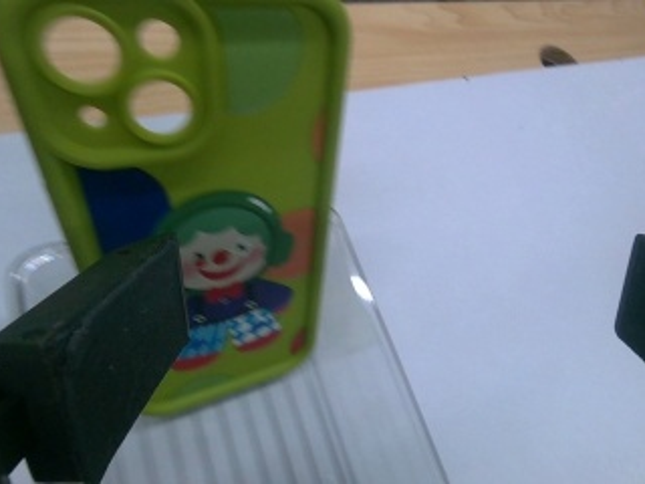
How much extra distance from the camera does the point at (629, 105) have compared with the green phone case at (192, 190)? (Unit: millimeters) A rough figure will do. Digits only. 252
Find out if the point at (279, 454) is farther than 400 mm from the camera no
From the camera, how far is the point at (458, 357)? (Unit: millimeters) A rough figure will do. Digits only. 233
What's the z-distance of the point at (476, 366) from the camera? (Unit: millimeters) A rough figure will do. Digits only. 233
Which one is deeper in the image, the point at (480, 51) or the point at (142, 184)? point at (480, 51)
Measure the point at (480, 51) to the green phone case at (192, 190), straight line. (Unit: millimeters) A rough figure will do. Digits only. 354
